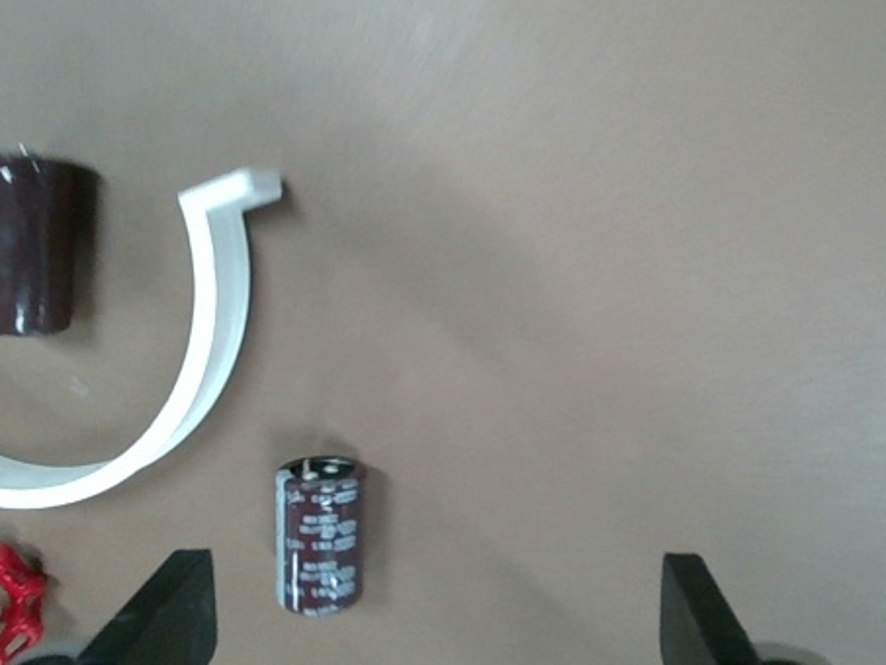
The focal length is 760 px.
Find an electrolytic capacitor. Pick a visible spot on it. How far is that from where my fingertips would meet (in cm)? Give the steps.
Where the fingertips would meet: pixel (437, 594), depth ~ 16.4 cm
Electrolytic capacitor: pixel (317, 536), depth ~ 25.0 cm
Forward = object depth - fingertip depth = 25.0 - 16.4 = 8.6 cm
Right of the fingertips ~ -4.5 cm
Down from the fingertips ~ 1.4 cm
Total distance = sqrt(forward**2 + right**2 + down**2) = sqrt(8.6**2 + (-4.5)**2 + 1.4**2) = 9.8 cm
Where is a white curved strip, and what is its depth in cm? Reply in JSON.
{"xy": [218, 339], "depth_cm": 25.4}
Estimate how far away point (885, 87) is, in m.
0.234
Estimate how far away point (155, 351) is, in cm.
27.7
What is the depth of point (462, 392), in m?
0.264
